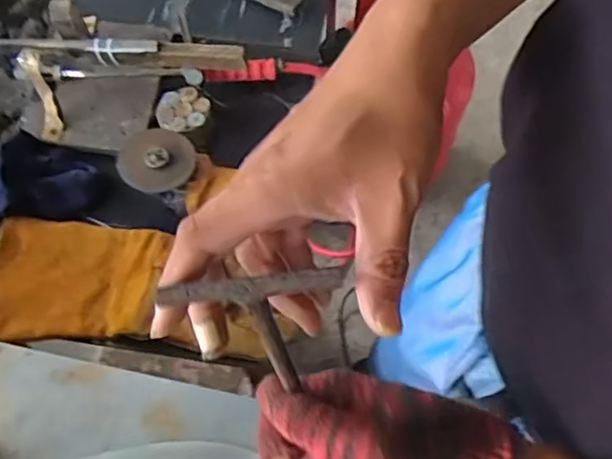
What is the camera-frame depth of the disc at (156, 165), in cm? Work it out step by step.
Edge pixels: (116, 160), (196, 160)
Actual size across the view ≈ 10.2 cm
Apparent size = 196 - 116 = 80 px
Focal length ≈ 640 px
Depth = focal length · actual size / apparent size = 640 · 10.2 / 80 = 81.6 cm
